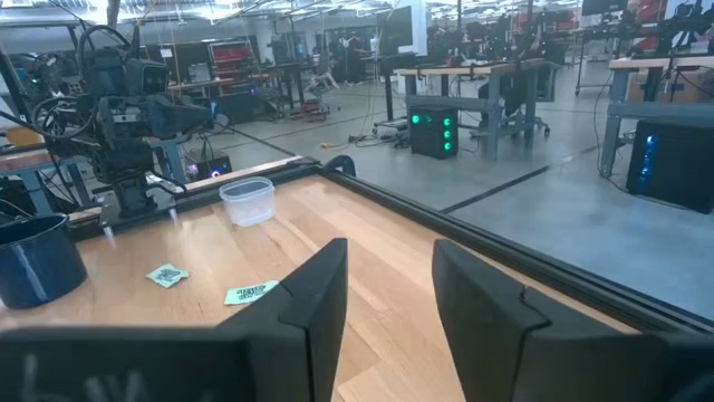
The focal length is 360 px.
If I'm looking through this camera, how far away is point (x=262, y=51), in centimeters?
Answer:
It's 461.9 centimeters away.
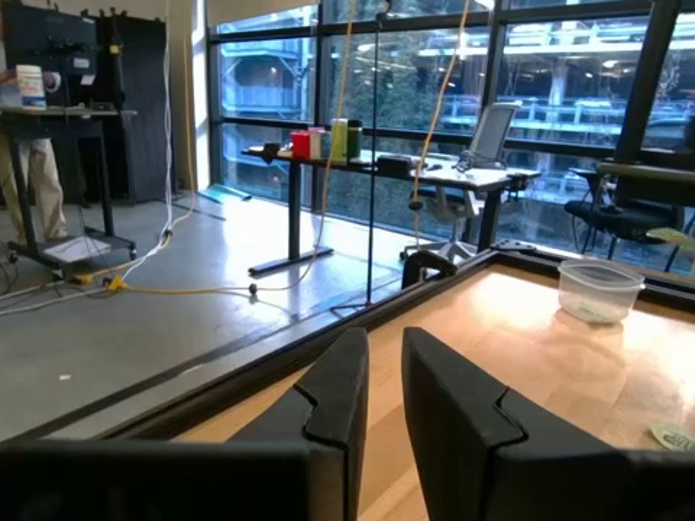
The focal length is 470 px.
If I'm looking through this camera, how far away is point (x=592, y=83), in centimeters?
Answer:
It's 290.5 centimeters away.
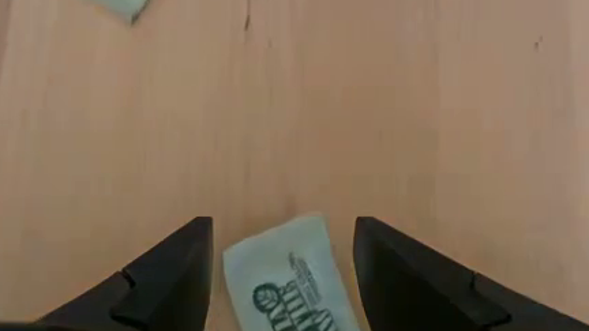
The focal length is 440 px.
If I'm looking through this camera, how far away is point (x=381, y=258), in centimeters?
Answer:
It's 10.1 centimeters away.
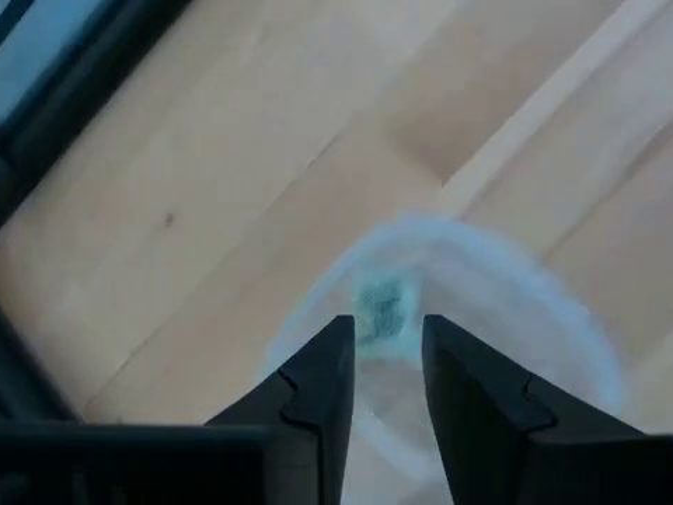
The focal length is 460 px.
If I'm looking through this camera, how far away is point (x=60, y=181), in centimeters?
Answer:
It's 22.8 centimeters away.
